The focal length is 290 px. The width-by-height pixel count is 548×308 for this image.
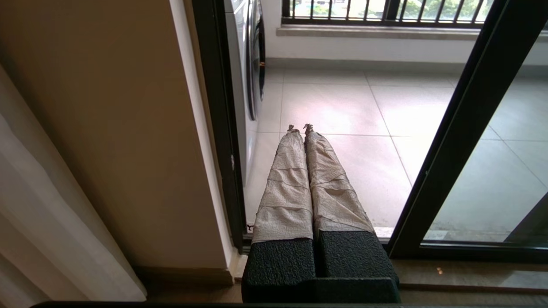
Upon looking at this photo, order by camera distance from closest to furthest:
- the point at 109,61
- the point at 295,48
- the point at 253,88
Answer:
the point at 109,61
the point at 253,88
the point at 295,48

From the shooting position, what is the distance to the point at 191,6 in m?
0.446

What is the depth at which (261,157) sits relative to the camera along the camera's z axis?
1381 mm

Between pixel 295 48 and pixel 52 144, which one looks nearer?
pixel 52 144

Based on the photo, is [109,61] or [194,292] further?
[194,292]

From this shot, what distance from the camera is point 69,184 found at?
1.649 ft

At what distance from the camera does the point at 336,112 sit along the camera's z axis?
1.661 meters

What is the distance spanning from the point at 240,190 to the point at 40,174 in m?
0.422

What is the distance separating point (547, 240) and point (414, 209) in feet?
1.538

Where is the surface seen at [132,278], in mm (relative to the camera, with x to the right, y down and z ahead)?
(-364, 319, 734)

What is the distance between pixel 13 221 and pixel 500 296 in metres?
1.216

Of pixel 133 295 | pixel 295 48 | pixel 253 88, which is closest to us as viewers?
pixel 133 295

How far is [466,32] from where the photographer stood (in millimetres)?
1935

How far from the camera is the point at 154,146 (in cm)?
52.4

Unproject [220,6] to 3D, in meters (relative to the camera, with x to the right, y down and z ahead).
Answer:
(-0.086, -0.237, 0.465)

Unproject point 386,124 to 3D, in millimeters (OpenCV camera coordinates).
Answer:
(614, -161, 1570)

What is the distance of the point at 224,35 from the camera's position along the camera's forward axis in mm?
495

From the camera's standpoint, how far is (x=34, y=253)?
49.1 centimetres

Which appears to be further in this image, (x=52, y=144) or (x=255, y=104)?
(x=255, y=104)

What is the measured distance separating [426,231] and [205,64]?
0.780m

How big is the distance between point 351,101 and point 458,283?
44.25 inches

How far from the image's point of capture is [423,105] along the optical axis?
67.27 inches

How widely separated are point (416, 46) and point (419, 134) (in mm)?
807
